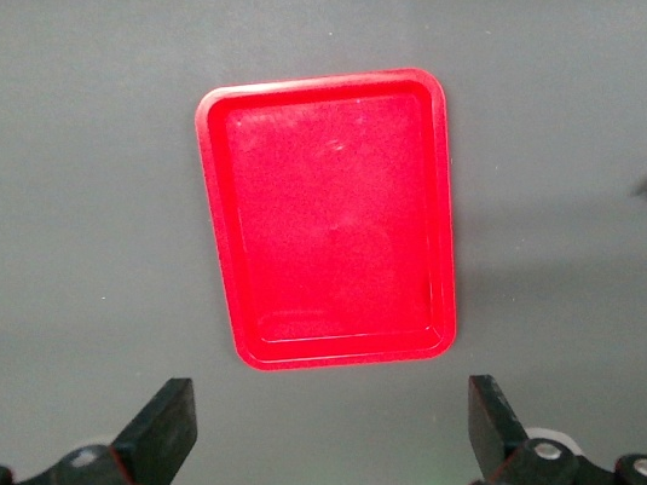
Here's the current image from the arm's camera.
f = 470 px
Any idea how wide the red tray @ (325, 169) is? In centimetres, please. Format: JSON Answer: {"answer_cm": 26.4}
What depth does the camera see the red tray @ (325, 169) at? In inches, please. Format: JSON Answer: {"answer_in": 20.9}
